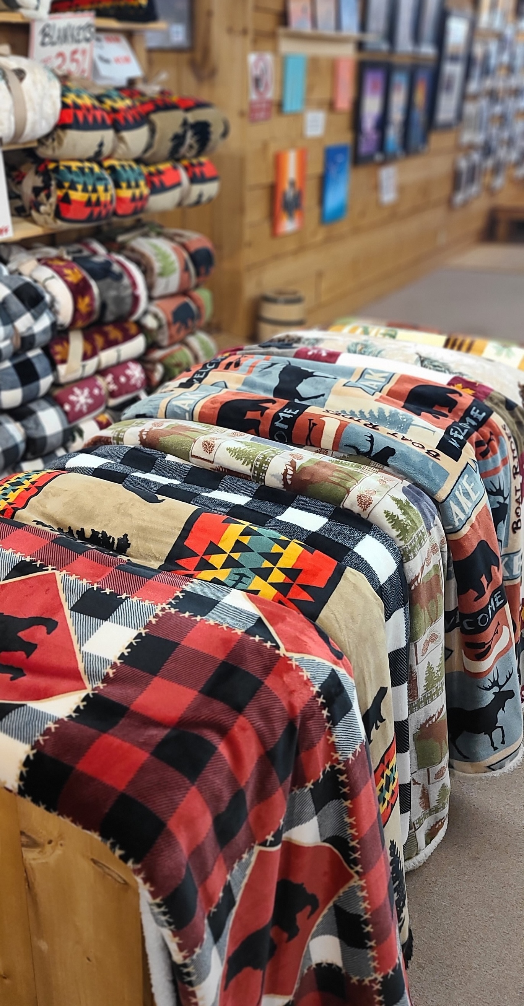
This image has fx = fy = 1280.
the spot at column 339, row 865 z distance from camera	3.0 m
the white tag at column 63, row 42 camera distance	4.7 m
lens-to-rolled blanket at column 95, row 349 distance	4.8 m
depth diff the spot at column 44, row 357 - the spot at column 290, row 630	1.6 m
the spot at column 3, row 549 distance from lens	3.2 m
